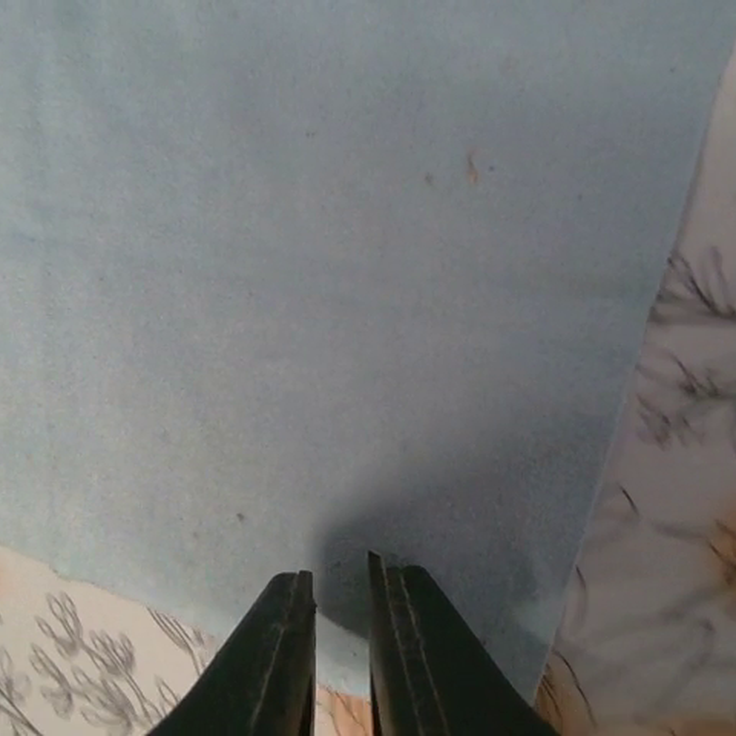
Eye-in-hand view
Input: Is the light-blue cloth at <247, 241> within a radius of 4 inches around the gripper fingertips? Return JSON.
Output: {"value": true}
